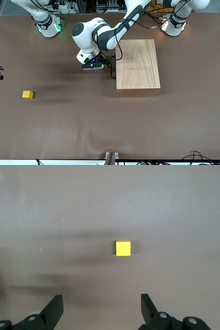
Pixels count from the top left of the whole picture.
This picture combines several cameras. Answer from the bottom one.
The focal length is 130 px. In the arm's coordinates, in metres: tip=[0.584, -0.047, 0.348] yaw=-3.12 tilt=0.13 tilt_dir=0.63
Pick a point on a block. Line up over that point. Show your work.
Block: pixel (123, 248)
Where the gripper would land: (116, 248)
Gap right in the picture ≈ 0.026 m
Gap up in the picture ≈ 0.000 m
Picture right, in the arm's axes = (cos(yaw), sin(yaw)) = (cos(-3.12), sin(-3.12)) = (-1.000, -0.022)
Picture up, in the arm's axes = (-sin(yaw), cos(yaw)) = (0.022, -1.000)
Move = gap right * picture right + gap up * picture up = 0.026 * (-1.000, -0.022) + 0.000 * (0.022, -1.000) = (-0.026, -0.001) m
New position = tip + move = (0.584, -0.047) + (-0.026, -0.001) = (0.558, -0.048) m
Length of the move = sqrt((-0.026)^2 + (-0.001)^2) = 0.026 m
Lined up before the move (within 0.02 m)? 0.026 >= 0.02, so no
